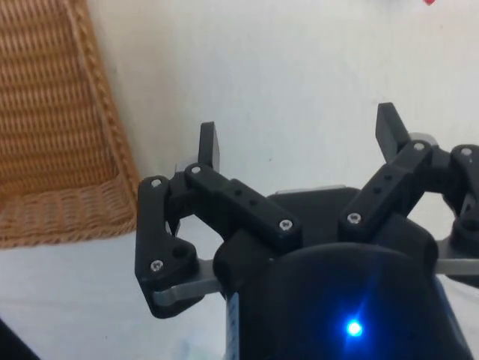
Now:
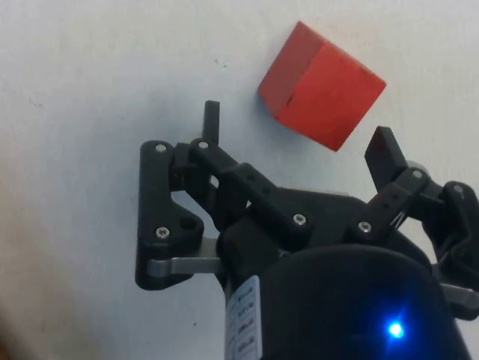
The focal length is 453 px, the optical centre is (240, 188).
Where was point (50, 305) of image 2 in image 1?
[165, 124]
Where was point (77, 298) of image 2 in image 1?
[186, 121]
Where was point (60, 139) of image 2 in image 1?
out of view
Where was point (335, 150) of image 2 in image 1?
[429, 5]
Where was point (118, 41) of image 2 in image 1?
out of view
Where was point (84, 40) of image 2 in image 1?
out of view
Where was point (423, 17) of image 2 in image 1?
out of view
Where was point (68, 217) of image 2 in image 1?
[196, 46]
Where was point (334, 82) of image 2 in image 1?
out of view
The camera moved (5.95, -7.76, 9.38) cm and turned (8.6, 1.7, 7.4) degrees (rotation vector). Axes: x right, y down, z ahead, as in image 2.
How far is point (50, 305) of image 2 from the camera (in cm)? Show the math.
Match in image 1: (165, 124)
Lens distortion: small
With the camera's turn undone = (165, 124) rotated by (-8.6, -1.7, -7.4) degrees = (149, 203)
Shift in y = 203 - 305 = -102 px
Pixels from centre = 203 - 188 = 15 px
Depth = (focal length * move down - pixels from centre * move ahead) / shift = (453 * (-7.76) - 15 * 9.38) / (-102) = (-3515.28 - 140.7) / (-102) = -3655.98 / (-102) = 35.8 cm
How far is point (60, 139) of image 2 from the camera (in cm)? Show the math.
Match in image 1: out of view, so can't triangulate
Depth by eye ~ 29.6 cm
